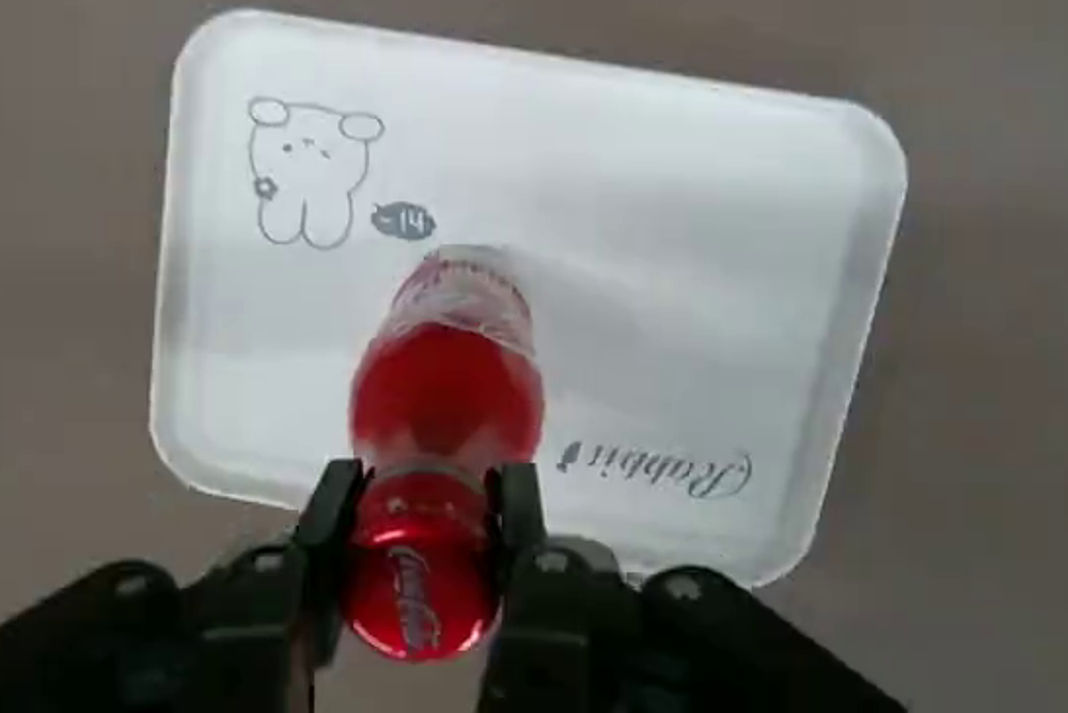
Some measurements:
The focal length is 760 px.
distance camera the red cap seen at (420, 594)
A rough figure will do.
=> 13 cm
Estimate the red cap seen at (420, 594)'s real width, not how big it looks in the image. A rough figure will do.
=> 2 cm
